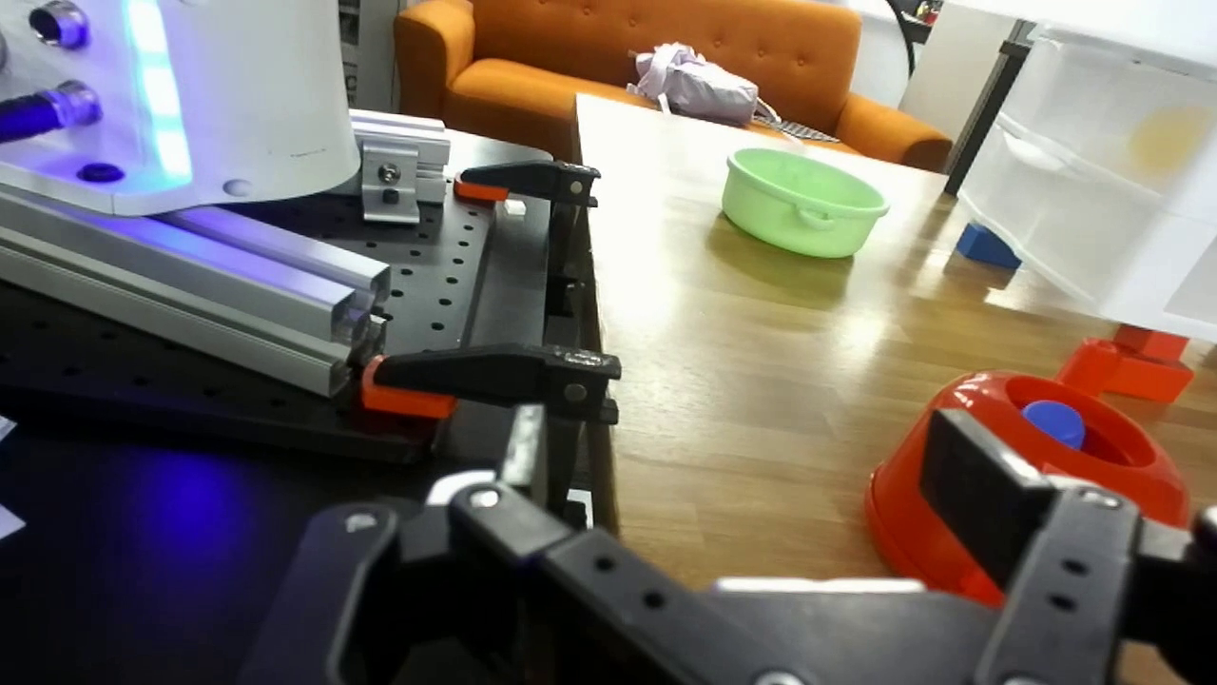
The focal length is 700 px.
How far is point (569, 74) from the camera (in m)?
2.782
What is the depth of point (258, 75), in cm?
29.6
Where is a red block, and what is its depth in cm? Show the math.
Position in the image: (1149, 379)
Opposite edges: (1120, 393), (1133, 349)
Size in pixels = √((1133 - 1120)² + (393 - 349)²) = 46 px
Actual size ≈ 3.5 cm
Depth = focal length · actual size / size in pixels = 700 · 3.5 / 46 = 53.3 cm
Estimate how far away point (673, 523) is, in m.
0.299
